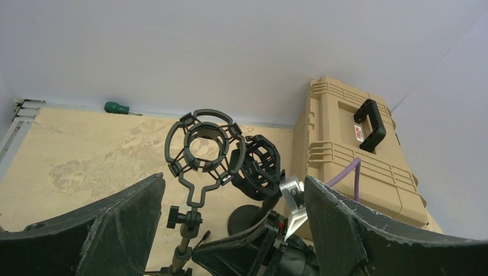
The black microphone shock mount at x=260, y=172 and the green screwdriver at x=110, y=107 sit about 51.2 cm from each other.
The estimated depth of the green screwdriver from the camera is 66.2 cm.
